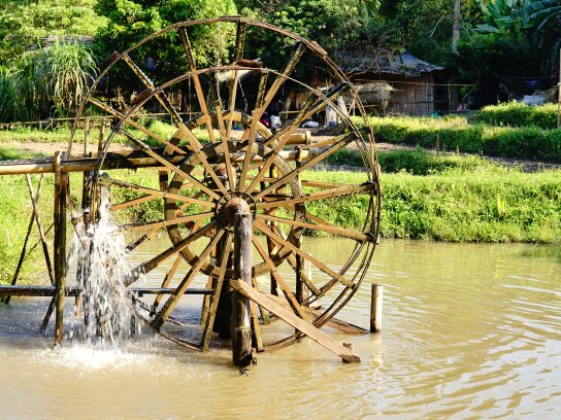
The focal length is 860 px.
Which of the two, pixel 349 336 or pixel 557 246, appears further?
pixel 557 246

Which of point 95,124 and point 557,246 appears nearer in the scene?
point 557,246

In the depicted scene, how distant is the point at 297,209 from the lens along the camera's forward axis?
30.8 feet

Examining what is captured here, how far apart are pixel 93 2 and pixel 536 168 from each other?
80.8 ft

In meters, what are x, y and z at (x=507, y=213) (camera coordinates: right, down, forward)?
(4.76, 0.08, 17.93)

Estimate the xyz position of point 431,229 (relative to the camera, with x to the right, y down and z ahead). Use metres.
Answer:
(3.09, 0.39, 17.51)

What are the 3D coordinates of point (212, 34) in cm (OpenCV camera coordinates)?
(-255, -664, 3229)

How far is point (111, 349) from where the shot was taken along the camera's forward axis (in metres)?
9.12

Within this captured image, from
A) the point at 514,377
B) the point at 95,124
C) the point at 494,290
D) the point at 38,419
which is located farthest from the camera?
the point at 95,124

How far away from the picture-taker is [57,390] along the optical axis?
7.85 m

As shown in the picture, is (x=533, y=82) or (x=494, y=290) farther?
(x=533, y=82)

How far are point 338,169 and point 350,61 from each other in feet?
36.3

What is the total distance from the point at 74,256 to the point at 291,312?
21.8 ft

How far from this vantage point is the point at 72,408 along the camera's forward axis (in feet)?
24.4

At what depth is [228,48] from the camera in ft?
111

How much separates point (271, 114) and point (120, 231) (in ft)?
87.9

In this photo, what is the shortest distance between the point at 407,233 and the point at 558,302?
5.52m

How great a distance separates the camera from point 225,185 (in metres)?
9.57

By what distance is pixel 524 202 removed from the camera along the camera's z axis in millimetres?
18053

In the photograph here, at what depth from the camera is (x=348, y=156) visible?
25218 millimetres

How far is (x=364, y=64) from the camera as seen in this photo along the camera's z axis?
33.5 meters

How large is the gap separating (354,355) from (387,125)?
20.3 metres

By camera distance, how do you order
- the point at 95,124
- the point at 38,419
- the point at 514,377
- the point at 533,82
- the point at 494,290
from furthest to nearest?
the point at 533,82 → the point at 95,124 → the point at 494,290 → the point at 514,377 → the point at 38,419
